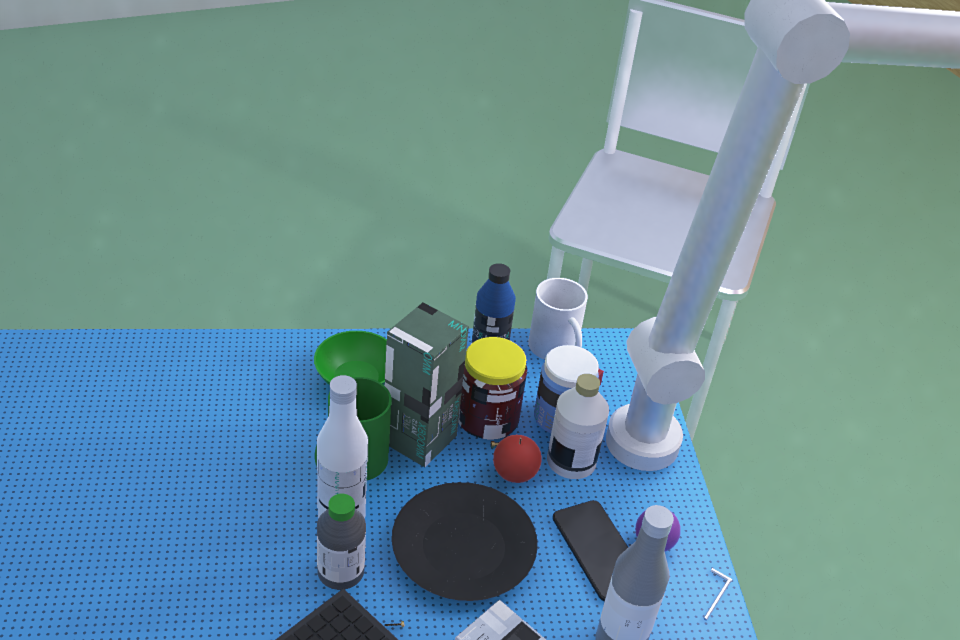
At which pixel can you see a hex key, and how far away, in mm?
(720, 593), 1348 mm

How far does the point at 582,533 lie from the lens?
4.572 ft

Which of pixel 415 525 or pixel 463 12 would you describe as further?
pixel 463 12

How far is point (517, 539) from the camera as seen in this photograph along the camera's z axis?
4.508ft

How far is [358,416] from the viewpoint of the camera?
1.47 meters

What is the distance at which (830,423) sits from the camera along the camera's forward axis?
2.65m

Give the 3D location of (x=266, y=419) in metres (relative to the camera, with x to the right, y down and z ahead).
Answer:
(-0.293, 0.136, 1.503)

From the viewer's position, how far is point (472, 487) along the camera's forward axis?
4.670 feet

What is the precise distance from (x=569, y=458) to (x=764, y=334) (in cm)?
157.6

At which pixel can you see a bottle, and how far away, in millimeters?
(342,449), 1275 millimeters

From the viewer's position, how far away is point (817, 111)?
3823 millimetres

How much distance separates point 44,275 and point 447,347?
1.81m

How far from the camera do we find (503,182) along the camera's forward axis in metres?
3.31

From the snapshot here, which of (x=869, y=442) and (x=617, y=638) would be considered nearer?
(x=617, y=638)

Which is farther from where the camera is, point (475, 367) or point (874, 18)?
point (475, 367)

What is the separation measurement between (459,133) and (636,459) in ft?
7.17

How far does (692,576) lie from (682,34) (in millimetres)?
1400

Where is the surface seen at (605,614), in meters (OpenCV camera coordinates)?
(0.142, 0.333, 1.240)

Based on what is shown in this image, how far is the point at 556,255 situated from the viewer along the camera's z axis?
237.5cm
